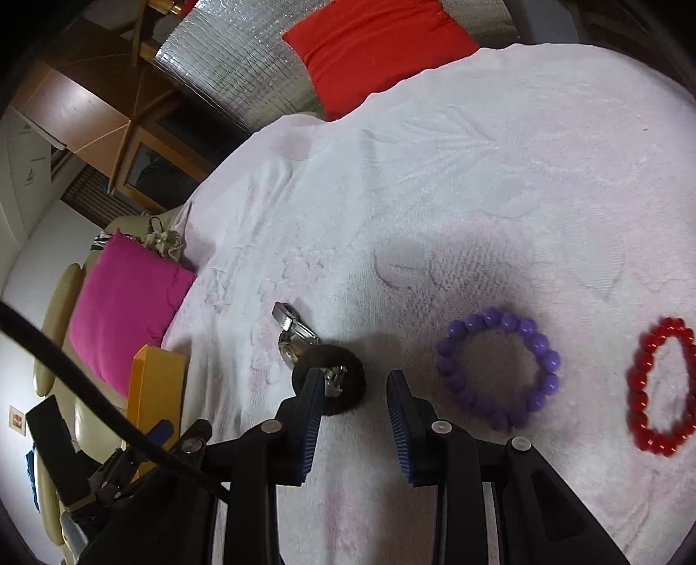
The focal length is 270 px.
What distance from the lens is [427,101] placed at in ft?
0.813

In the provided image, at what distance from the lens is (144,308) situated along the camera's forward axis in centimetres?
47.3

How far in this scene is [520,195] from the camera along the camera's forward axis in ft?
0.422

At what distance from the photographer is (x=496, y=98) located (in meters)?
0.179

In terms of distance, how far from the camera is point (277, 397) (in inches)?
7.35

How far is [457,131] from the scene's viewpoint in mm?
188

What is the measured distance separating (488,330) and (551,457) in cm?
6.8

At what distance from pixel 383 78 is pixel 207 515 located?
65.0cm

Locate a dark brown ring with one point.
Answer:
(344, 361)

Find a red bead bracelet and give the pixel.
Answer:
(664, 387)

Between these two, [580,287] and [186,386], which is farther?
[186,386]

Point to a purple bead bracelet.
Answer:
(498,370)

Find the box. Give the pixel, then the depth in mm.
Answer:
(157,387), 268 mm

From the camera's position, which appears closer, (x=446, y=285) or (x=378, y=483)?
(x=378, y=483)

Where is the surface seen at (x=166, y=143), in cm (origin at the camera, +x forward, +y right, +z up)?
(59.4, -60.8, 53.5)

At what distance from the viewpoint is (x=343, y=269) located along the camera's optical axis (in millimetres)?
191

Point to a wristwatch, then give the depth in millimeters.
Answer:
[296,335], 186 millimeters

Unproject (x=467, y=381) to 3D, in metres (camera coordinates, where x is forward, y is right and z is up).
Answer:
(0.110, 0.052, -0.034)

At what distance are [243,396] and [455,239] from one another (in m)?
0.210

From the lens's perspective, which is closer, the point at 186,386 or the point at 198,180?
the point at 186,386

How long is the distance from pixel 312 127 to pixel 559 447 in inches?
22.33

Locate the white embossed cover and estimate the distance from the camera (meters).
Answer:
(479, 174), 0.154 meters

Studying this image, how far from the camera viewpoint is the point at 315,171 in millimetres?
337
